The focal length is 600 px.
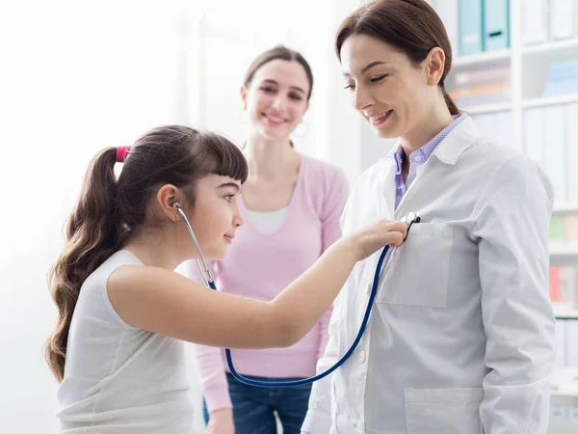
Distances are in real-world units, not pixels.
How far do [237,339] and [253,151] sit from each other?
1044 millimetres

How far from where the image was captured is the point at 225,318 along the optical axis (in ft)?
3.44

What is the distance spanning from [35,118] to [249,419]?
3.67 feet

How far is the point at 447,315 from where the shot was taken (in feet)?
3.76

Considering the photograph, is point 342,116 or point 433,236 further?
point 342,116

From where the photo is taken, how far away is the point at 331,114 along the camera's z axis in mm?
2969

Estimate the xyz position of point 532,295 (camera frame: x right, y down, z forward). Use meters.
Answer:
(0.43, 0.14, 1.06)

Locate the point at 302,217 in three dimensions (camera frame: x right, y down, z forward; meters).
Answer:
(0.04, 0.00, 1.92)

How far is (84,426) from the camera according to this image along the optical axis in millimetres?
1072

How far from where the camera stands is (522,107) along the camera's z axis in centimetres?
271

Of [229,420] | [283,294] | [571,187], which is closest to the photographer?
[283,294]

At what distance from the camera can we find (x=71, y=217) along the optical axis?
49.3 inches

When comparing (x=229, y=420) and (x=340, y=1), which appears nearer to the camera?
(x=229, y=420)

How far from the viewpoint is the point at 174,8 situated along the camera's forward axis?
227cm

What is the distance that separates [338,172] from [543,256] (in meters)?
0.97

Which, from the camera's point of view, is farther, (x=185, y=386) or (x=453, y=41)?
(x=453, y=41)

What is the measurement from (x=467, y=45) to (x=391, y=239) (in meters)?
2.09

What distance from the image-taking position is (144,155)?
122 centimetres

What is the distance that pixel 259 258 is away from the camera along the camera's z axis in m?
1.86

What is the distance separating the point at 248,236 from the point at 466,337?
2.90ft

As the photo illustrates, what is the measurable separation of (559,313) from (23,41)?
7.59 feet

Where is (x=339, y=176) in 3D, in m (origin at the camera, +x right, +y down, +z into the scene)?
(0.17, -0.14, 2.00)

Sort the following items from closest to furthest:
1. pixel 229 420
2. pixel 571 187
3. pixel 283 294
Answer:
pixel 283 294 < pixel 229 420 < pixel 571 187
